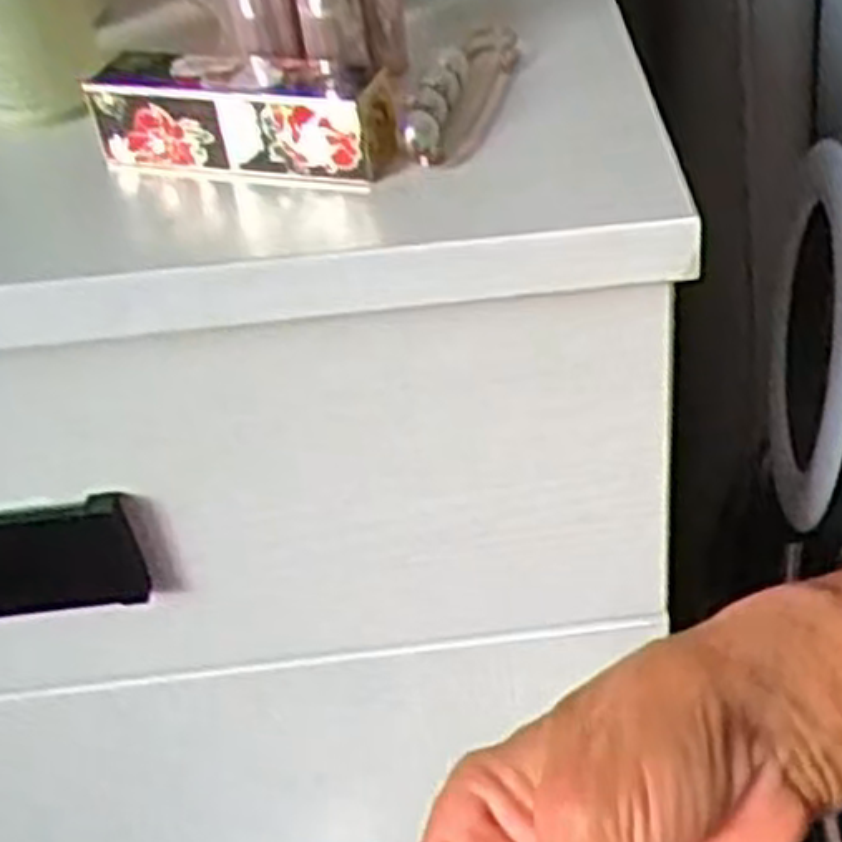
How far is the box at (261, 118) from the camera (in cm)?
32.3
